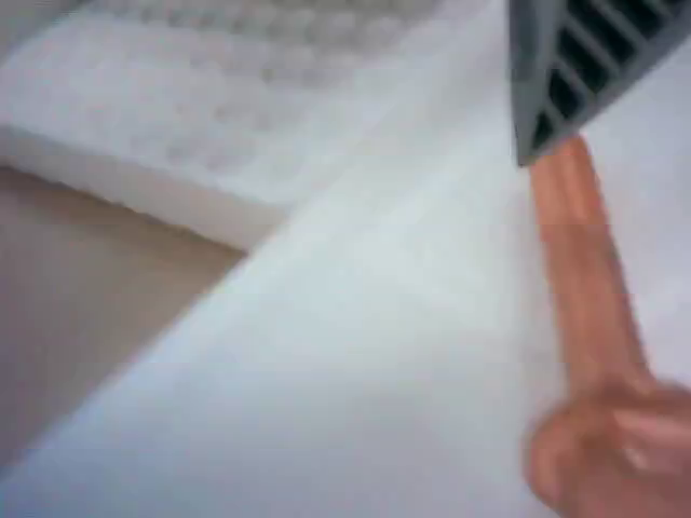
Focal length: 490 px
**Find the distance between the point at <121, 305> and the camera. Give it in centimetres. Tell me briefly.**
Close to 14.5 centimeters.

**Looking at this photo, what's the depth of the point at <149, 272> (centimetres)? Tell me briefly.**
Looks like 14.1 centimeters.

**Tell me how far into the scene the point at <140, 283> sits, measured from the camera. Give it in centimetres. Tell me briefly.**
About 14.2 centimeters.

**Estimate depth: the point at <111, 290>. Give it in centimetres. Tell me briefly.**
Somewhere near 14.2 centimeters.

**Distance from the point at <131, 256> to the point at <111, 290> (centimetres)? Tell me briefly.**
Best guess: 1.3 centimeters.

